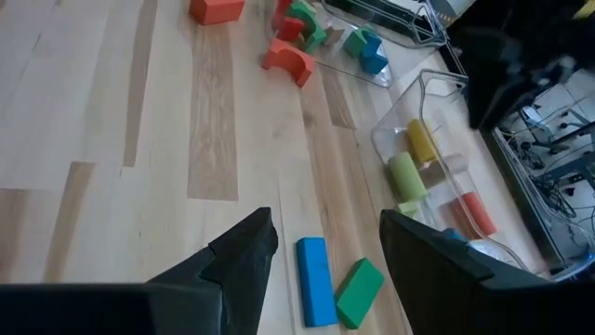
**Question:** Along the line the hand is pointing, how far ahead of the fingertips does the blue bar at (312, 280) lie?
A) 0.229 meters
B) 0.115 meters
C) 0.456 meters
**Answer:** B

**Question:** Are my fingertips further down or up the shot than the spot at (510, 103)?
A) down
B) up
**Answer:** A

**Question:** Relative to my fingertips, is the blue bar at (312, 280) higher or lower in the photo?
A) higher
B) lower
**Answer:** B

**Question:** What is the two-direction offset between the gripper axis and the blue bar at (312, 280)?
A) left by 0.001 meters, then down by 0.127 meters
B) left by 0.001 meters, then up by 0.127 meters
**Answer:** A

